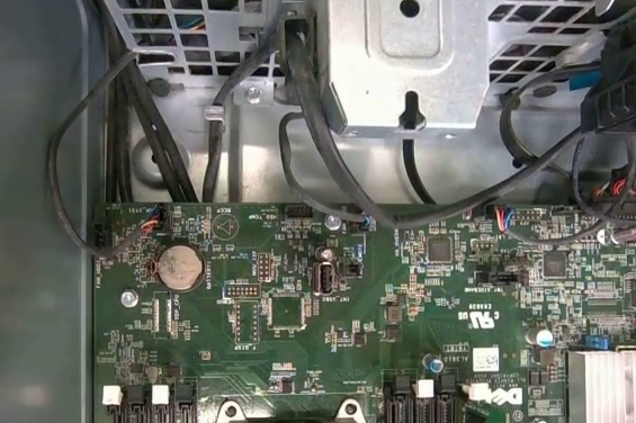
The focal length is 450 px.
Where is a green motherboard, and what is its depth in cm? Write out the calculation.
Pixel: (281, 309)
Edge pixels: (94, 354), (567, 366)
Apparent span = √((567 - 94)² + (366 - 354)²) = 473 px
Physical span ≈ 22.6 cm
Depth = focal length · physical span / apparent span = 450 · 22.6 / 473 = 21.5 cm
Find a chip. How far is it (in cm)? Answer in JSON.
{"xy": [439, 245], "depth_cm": 21.3}
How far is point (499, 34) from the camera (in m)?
0.178
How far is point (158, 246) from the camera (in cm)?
20.6
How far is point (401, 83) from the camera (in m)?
0.130
